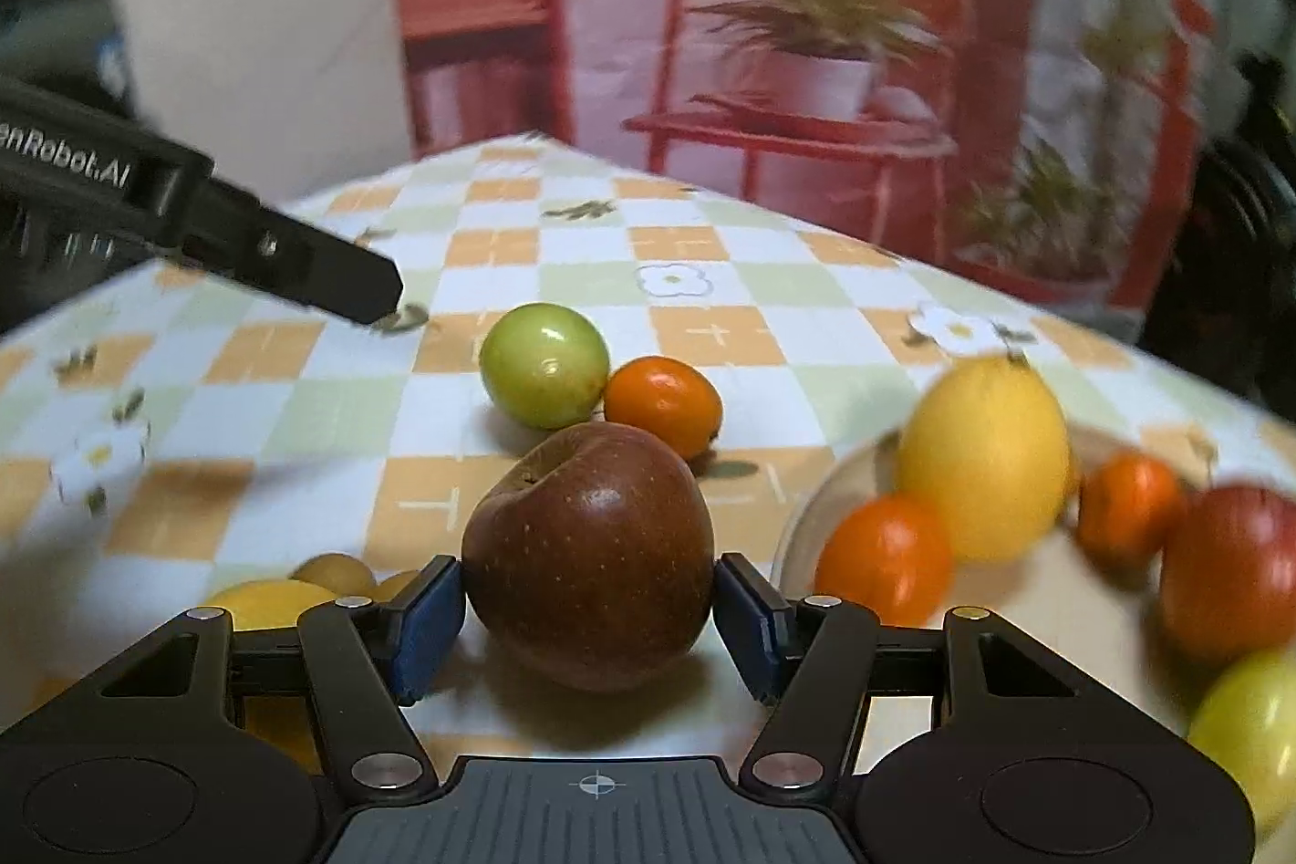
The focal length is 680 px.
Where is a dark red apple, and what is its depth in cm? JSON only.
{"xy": [586, 554], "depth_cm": 11.9}
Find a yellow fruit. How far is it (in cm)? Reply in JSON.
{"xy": [982, 447], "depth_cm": 16.2}
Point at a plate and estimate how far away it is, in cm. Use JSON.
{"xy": [1053, 595], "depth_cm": 17.1}
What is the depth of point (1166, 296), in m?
0.895
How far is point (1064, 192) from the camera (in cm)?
80.6
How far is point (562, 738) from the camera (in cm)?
15.5
